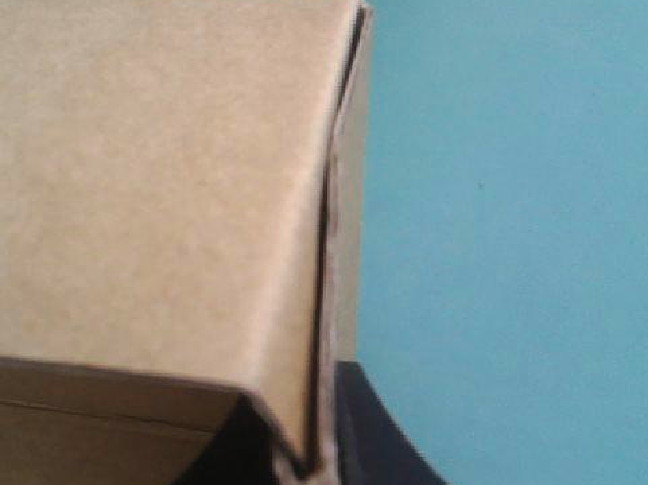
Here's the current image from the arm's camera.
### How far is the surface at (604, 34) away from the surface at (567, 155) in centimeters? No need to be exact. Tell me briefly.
roughly 8 centimeters

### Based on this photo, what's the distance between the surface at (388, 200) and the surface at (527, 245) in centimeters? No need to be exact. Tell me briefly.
Close to 8 centimeters.

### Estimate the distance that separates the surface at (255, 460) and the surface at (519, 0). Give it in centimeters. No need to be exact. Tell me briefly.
I get 39 centimeters.

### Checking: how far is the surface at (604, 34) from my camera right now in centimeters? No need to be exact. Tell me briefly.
I'd estimate 40 centimeters.

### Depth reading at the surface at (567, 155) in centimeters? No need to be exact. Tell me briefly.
I'd say 37 centimeters.

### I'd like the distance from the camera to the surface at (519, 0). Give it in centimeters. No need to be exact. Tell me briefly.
About 41 centimeters from the camera.

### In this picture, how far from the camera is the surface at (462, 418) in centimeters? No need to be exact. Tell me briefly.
I'd estimate 33 centimeters.

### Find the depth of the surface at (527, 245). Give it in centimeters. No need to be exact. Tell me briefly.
It's roughly 36 centimeters from the lens.

